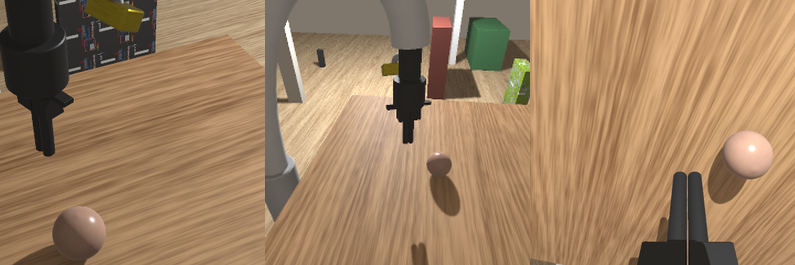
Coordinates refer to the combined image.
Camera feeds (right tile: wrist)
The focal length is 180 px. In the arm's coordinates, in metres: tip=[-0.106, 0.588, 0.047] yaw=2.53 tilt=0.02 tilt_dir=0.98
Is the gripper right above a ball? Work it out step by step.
Ball: pixel (747, 154)
Going straight down, the gripper lands at: (687, 128)
Error right in the picture ≈ 0.062 m
Error up in the picture ≈ -0.005 m
Picture right, in the arm's axes = (cos(yaw), sin(yaw)) = (cos(2.53), sin(2.53)) = (-0.819, 0.574)
Picture up, in the arm's axes = (-sin(yaw), cos(yaw)) = (-0.574, -0.819)
Move = error right × picture right + error up × picture up = 0.062 × (-0.819, 0.574) + (-0.005) × (-0.574, -0.819) = (-0.048, 0.040) m
Goal = tip + move = (-0.106, 0.588) + (-0.048, 0.040) = (-0.154, 0.628) m
Length of the move = √((-0.048)² + 0.040²) = 0.062 m
Lined up (within 0.02 m)? 0.062 ≥ 0.02, so no
